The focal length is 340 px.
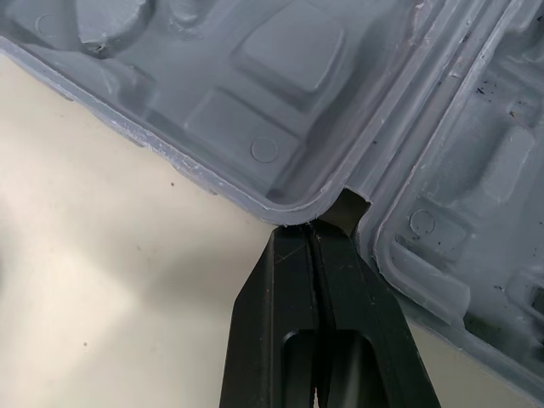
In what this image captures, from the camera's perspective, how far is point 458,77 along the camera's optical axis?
0.302ft

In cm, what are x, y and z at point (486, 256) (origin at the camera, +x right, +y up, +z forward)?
(6.5, -1.6, 10.1)

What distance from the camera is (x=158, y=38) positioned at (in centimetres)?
10.2

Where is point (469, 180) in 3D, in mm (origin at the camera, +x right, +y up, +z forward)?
(60, 7, 102)

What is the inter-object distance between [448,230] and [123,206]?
0.319 feet

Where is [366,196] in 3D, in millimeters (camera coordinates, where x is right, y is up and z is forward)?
(24, 2, 85)

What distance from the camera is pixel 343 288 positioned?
65 millimetres

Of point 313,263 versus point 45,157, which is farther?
point 45,157

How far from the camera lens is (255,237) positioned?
3.91 inches

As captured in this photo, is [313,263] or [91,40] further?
[91,40]

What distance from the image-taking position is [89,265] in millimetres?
97

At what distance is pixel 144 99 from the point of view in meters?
0.097

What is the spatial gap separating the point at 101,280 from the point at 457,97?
0.113 metres

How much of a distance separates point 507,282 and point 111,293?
119 mm

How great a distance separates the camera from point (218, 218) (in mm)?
100

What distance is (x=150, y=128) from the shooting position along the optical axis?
89 millimetres

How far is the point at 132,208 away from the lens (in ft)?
0.327

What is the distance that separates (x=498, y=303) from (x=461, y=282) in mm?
21

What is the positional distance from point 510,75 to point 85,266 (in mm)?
147

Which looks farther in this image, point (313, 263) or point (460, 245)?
point (460, 245)

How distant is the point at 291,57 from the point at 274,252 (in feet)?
0.210
